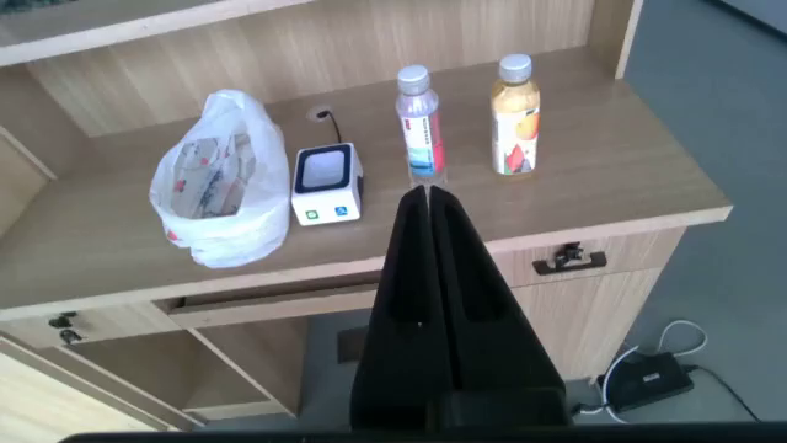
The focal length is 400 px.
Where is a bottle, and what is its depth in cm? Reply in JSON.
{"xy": [514, 90], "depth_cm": 51.4}
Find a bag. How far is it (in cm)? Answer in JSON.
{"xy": [219, 186], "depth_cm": 71.4}
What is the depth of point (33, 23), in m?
0.69
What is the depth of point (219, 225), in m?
0.55
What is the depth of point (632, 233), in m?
0.56
